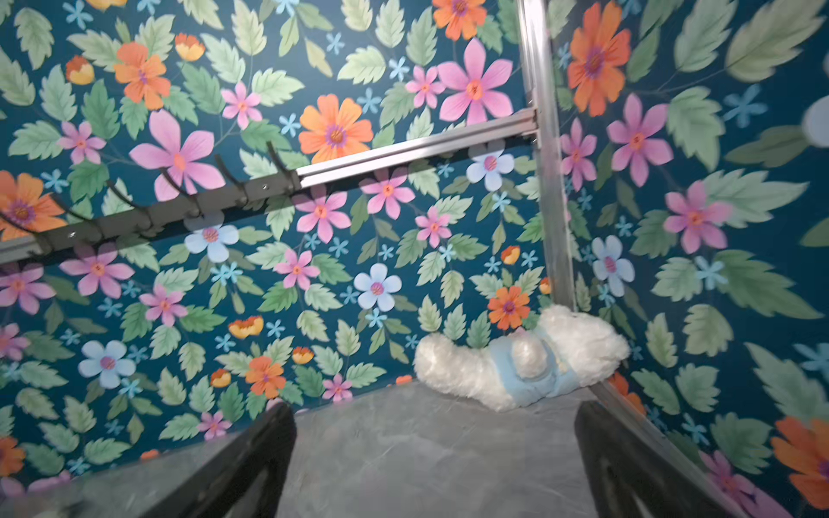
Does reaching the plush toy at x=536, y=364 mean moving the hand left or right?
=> right
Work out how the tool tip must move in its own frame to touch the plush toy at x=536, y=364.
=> right 13.5 centimeters, then down 19.2 centimeters, then forward 20.7 centimeters
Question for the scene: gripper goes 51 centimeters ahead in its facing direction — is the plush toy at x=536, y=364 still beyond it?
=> no
